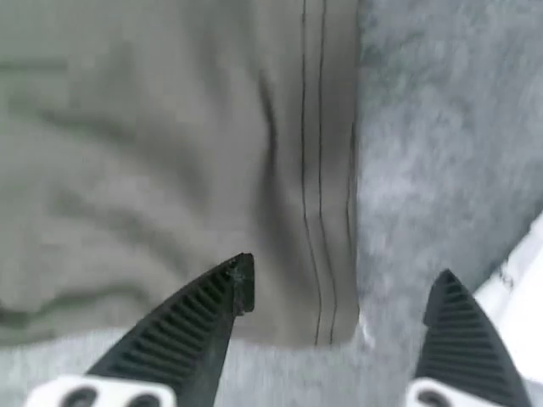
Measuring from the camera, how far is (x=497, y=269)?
0.177 m

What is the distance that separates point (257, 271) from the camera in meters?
0.181

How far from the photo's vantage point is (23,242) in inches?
6.99

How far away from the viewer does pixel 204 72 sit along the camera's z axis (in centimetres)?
15.2

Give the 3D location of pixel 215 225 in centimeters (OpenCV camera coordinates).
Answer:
(-2.9, 1.0, 17.4)

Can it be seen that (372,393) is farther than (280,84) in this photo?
Yes

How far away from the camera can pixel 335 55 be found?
149 millimetres

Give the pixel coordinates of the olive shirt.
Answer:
[170, 153]

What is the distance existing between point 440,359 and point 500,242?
11.1 cm

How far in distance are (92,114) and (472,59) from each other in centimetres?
15.3

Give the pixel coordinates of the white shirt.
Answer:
(523, 258)

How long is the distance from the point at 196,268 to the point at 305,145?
0.077 metres

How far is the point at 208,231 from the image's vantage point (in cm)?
17.5

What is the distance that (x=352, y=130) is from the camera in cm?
15.9

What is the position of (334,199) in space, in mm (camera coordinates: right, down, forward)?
(24, -2, 169)

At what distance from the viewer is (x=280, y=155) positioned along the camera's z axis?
0.163 meters

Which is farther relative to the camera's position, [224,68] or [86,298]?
[86,298]

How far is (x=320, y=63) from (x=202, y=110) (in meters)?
0.051

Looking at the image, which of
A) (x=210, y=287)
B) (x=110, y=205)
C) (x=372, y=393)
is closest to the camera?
(x=210, y=287)
